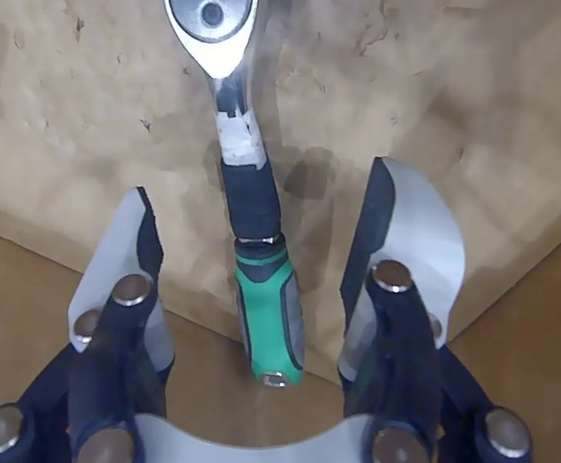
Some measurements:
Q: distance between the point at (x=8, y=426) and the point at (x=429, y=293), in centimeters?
8.2 cm
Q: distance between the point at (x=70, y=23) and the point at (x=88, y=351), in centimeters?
12.3 cm
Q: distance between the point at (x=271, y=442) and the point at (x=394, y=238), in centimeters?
13.6 cm
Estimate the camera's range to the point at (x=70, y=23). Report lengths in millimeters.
136 mm
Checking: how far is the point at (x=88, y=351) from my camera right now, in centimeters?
7.8 cm
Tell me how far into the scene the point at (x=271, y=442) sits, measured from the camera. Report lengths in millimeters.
189 mm
